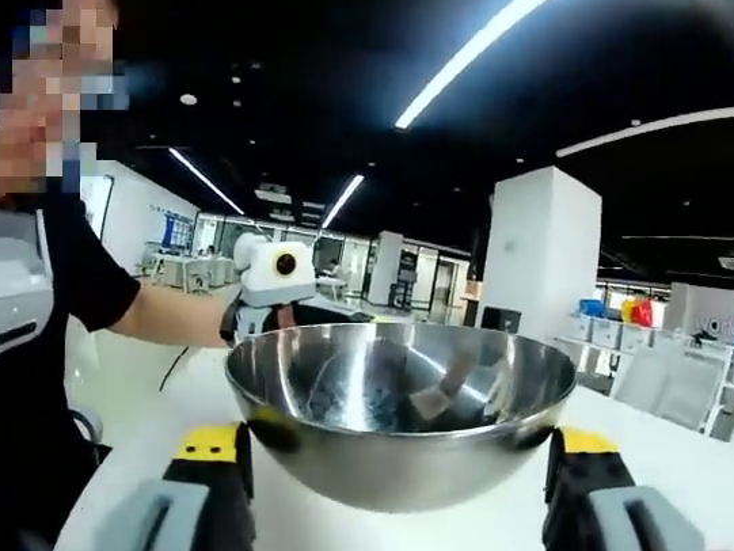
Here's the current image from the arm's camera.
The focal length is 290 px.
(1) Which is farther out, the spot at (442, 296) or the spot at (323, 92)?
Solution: the spot at (442, 296)
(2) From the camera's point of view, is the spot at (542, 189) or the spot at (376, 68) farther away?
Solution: the spot at (542, 189)
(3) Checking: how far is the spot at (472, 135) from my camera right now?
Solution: roughly 269 centimeters
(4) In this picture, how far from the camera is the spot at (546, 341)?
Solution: roughly 241 centimeters
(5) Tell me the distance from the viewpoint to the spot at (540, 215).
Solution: roughly 259 centimeters
